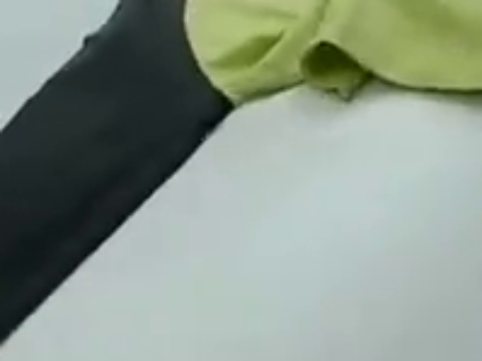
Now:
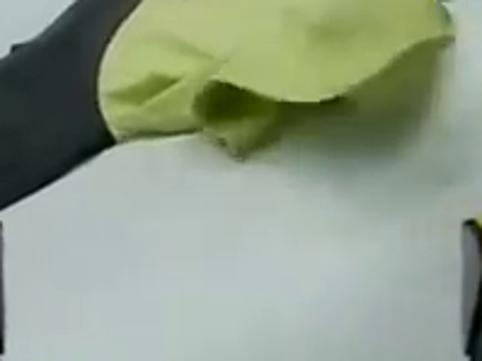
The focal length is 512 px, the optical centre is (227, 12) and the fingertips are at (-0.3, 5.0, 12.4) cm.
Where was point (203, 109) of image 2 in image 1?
[308, 62]
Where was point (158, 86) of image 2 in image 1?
[263, 46]
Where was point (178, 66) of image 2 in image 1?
[269, 27]
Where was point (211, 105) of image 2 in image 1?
[313, 58]
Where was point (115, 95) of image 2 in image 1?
[217, 64]
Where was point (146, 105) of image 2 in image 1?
[258, 65]
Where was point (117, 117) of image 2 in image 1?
[229, 82]
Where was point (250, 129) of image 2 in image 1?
[352, 74]
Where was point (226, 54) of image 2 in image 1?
[312, 10]
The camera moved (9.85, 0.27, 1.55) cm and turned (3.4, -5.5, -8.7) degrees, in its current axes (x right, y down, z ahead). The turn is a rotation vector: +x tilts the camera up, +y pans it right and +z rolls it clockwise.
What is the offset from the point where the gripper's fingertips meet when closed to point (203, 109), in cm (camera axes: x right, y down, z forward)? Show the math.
Match in image 1: (308, 62)
Lens distortion: small
Corrected for the turn = (308, 62) rotated by (-3.4, 5.5, 8.7) degrees = (349, 110)
Disparity in x = 349 - 203 = 146 px
Pixels from centre = 349 - 227 = 122 px
Depth = (focal length * move right - pixels from centre * move ahead) / disparity = (512 * 9.85 - 122 * 1.55) / 146 = (5043.2 - 189.1) / 146 = 4854.1 / 146 = 33.2 cm
Right of the camera = (x - centre x) * depth / focal length = (203 - 227) * 33.2 / 512 = -1.6 cm
Down from the camera = (y - centre y) * depth / focal length = (109 - 12) * 33.2 / 512 = 6.3 cm
From the fingertips = (right, down, depth) - fingertips = (-1.6, 6.3, 33.2) - (-0.3, 5.0, 12.4) = (-1.3, 1.3, 20.8) cm
Between the fingers? no
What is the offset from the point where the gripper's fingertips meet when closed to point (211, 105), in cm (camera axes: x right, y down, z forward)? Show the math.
Match in image 1: (313, 58)
Lens distortion: small
Corrected for the turn = (313, 58) rotated by (-3.4, 5.5, 8.7) degrees = (355, 107)
Disparity in x = 355 - 211 = 144 px
Pixels from centre = 355 - 227 = 128 px
Depth = (focal length * move right - pixels from centre * move ahead) / disparity = (512 * 9.85 - 128 * 1.55) / 144 = (5043.2 - 198.4) / 144 = 4844.8 / 144 = 33.6 cm
Right of the camera = (x - centre x) * depth / focal length = (211 - 227) * 33.6 / 512 = -1.1 cm
Down from the camera = (y - centre y) * depth / focal length = (105 - 12) * 33.6 / 512 = 6.1 cm
From the fingertips = (right, down, depth) - fingertips = (-1.1, 6.1, 33.6) - (-0.3, 5.0, 12.4) = (-0.8, 1.1, 21.2) cm
Between the fingers? no
